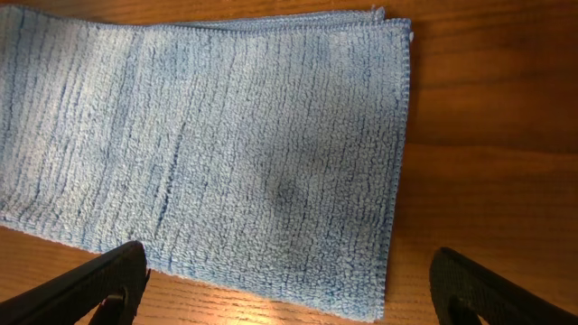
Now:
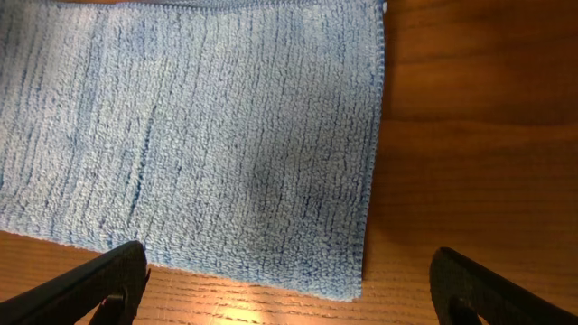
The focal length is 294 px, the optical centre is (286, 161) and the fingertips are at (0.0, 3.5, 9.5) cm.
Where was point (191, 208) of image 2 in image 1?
[216, 223]
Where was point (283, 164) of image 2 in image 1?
[307, 184]
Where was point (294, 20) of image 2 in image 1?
[321, 45]
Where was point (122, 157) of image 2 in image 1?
[151, 171]
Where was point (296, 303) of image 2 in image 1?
[316, 321]
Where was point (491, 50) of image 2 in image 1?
[515, 77]
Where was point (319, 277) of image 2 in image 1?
[342, 297]
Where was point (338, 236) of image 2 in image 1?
[361, 257]
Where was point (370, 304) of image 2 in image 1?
out of view
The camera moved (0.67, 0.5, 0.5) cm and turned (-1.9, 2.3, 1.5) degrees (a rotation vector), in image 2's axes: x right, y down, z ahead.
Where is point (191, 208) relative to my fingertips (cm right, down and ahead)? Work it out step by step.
Same point in image 1: (216, 223)
Lens distortion: small
Corrected for the turn = (216, 223) rotated by (1.9, -2.3, -1.5) degrees = (205, 215)
Parallax in x = 205 − 191 = 14 px
Pixels from centre = 205 − 286 = -81 px
Depth = (focal length × move right − pixels from centre × move ahead) ÷ parallax = (294 × 0.67 − (-81) × 0.5) ÷ 14 = (196.98 − (-40.5)) ÷ 14 = 237.48 ÷ 14 = 17.0 cm
Right of the camera = (x − centre x) × depth ÷ focal length = (191 − 286) × 17.0 ÷ 294 = -5.5 cm
Down from the camera = (y − centre y) × depth ÷ focal length = (208 − 161) × 17.0 ÷ 294 = 2.7 cm
Offset = (right, down, depth) − fingertips = (-5.5, 2.7, 17.0) − (0.0, 3.5, 9.5) = (-5.5, -0.8, 7.5) cm
Between the fingers? no
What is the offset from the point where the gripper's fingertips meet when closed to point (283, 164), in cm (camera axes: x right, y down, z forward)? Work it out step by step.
Same point in image 1: (307, 184)
Lens distortion: small
Corrected for the turn = (307, 184) rotated by (1.9, -2.3, -1.5) degrees = (296, 174)
Parallax in x = 296 − 283 = 13 px
Pixels from centre = 296 − 286 = 10 px
Depth = (focal length × move right − pixels from centre × move ahead) ÷ parallax = (294 × 0.67 − 10 × 0.5) ÷ 13 = (196.98 − 5) ÷ 13 = 191.98 ÷ 13 = 14.8 cm
Right of the camera = (x − centre x) × depth ÷ focal length = (283 − 286) × 14.8 ÷ 294 = -0.2 cm
Down from the camera = (y − centre y) × depth ÷ focal length = (164 − 161) × 14.8 ÷ 294 = 0.2 cm
Offset = (right, down, depth) − fingertips = (-0.2, 0.2, 14.8) − (0.0, 3.5, 9.5) = (-0.2, -3.3, 5.3) cm
Between the fingers? no
